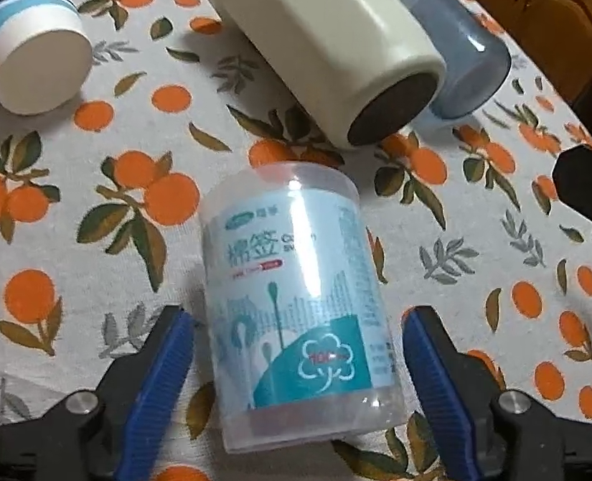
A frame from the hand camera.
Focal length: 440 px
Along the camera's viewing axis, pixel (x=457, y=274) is 0.204 metres out.
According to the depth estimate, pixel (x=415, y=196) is 0.223 metres from the camera.
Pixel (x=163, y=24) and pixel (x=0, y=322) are 0.203 metres apart.
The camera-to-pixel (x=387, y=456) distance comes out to 0.149 metres.
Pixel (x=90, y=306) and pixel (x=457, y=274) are 0.163 metres apart.
